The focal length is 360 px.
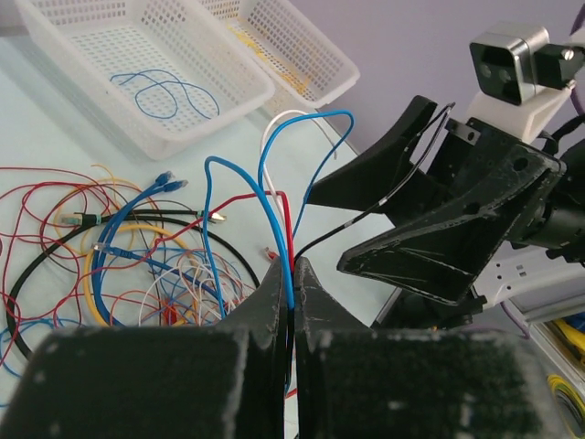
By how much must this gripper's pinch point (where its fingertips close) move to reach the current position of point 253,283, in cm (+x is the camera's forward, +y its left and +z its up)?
(37.6, 6.0, -7.3)

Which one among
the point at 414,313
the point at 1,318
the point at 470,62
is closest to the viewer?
the point at 1,318

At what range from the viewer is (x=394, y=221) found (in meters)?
0.30

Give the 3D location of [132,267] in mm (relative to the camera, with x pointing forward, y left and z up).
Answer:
(450, 207, -57)

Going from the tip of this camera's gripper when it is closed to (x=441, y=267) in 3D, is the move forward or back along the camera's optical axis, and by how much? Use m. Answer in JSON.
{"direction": "forward", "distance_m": 0.072}

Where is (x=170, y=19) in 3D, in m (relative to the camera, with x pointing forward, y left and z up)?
(0.641, 0.227, 0.367)

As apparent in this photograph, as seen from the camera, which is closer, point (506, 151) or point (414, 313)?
point (506, 151)

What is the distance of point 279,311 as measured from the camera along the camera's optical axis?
0.09m

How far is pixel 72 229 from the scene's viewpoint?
440 mm

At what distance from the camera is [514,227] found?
0.20 metres

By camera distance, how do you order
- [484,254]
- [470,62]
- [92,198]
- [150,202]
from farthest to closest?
[470,62], [150,202], [92,198], [484,254]

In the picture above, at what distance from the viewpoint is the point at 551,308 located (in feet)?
2.61

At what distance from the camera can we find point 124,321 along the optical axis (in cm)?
41.5

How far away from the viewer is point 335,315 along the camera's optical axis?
85 millimetres

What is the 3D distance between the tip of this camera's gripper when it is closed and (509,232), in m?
0.13

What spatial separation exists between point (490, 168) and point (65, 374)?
244mm

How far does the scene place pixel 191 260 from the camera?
1.624ft

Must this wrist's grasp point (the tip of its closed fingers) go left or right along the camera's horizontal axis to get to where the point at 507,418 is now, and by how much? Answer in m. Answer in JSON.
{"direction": "right", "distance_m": 0.019}

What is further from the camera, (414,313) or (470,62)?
(470,62)

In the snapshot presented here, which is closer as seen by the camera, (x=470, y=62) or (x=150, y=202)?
(x=150, y=202)

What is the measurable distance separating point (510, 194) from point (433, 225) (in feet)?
0.14

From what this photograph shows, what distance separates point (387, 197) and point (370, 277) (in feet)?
0.33

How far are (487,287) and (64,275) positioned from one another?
558 mm

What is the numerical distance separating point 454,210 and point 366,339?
0.626ft

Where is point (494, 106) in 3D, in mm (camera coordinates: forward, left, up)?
(237, -133, 77)

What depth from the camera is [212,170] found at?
592mm

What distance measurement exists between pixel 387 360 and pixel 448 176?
0.26m
